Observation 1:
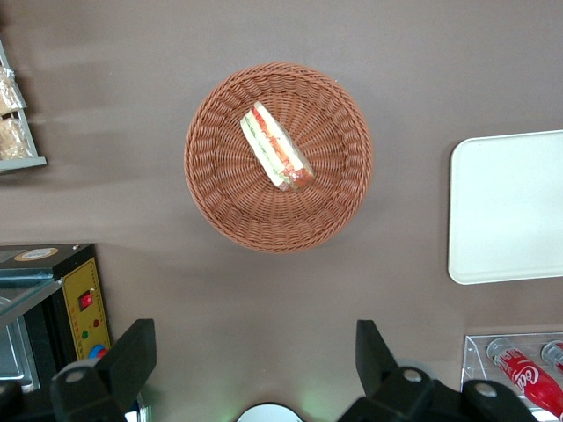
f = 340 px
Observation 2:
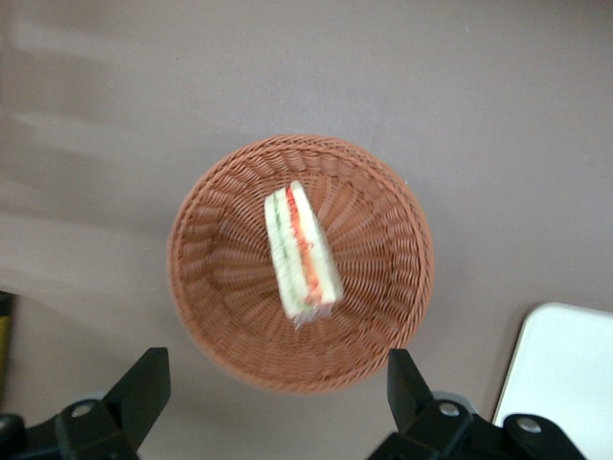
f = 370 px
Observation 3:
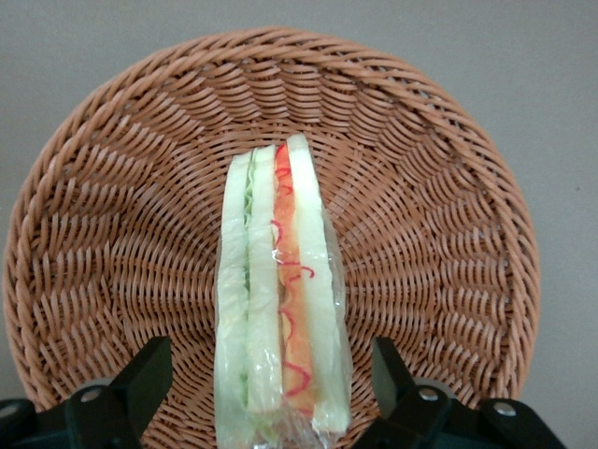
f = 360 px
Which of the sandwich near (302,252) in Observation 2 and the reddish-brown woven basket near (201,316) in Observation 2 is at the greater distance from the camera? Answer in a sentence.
Between the sandwich near (302,252) in Observation 2 and the reddish-brown woven basket near (201,316) in Observation 2, the one lying at greater depth is the reddish-brown woven basket.
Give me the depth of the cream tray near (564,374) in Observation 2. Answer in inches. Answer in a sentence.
Along the camera's viewing axis, the cream tray near (564,374) in Observation 2 is 18.9 in out.
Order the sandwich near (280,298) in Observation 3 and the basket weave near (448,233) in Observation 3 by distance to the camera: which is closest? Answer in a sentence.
Measured from the camera, the closer of the sandwich near (280,298) in Observation 3 and the basket weave near (448,233) in Observation 3 is the sandwich.
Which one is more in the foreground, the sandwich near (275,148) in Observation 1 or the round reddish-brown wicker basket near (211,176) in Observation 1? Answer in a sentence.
Of the sandwich near (275,148) in Observation 1 and the round reddish-brown wicker basket near (211,176) in Observation 1, the one in front from the camera's view is the sandwich.
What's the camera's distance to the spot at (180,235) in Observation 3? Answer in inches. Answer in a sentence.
The spot at (180,235) in Observation 3 appears at a camera distance of 9.2 in.
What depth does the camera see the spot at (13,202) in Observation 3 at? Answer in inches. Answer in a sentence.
The picture puts the spot at (13,202) in Observation 3 at a depth of 9.6 in.
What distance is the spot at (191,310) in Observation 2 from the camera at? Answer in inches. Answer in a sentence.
The spot at (191,310) in Observation 2 sits 16.7 in from the camera.
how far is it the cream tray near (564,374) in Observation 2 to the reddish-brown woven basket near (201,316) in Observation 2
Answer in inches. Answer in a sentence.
The estimated distance from the reddish-brown woven basket near (201,316) in Observation 2 to the cream tray near (564,374) in Observation 2 is 18.4 in.
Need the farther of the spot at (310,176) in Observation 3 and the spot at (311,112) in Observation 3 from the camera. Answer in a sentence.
For the spot at (310,176) in Observation 3 versus the spot at (311,112) in Observation 3, the deeper object is the spot at (311,112) in Observation 3.
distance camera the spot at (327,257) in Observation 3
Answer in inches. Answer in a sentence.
The range from the camera to the spot at (327,257) in Observation 3 is 6.0 in.
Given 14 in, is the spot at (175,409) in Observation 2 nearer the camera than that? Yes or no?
no
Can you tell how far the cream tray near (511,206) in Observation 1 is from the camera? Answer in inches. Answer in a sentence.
Measured from the camera, the cream tray near (511,206) in Observation 1 is 23.6 in away.
